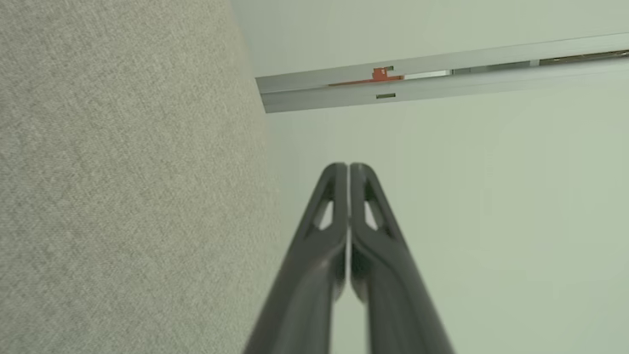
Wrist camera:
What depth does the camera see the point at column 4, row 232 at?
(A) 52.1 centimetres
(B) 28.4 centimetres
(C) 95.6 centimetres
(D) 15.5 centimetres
(D)
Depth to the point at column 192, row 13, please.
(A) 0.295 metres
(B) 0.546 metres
(A)
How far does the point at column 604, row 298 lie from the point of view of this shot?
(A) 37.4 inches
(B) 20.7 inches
(A)
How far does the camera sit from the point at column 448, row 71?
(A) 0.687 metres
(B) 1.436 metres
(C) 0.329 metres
(A)
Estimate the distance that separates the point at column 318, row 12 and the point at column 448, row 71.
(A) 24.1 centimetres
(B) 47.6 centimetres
(A)
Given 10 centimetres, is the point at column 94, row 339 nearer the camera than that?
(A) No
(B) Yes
(A)
